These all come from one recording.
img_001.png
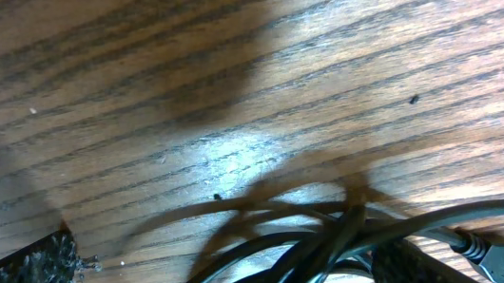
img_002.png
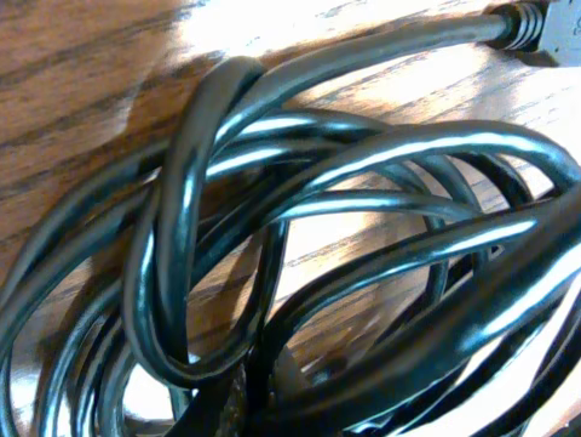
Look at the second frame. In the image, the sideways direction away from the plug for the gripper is left.
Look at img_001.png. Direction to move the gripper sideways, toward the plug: right.
